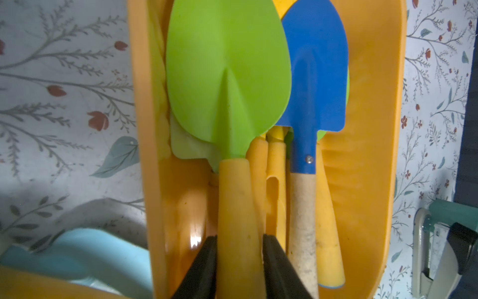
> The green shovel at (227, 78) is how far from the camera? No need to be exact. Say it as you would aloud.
Nine centimetres
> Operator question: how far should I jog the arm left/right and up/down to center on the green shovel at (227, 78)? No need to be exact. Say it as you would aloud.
One centimetre to the left, eight centimetres up
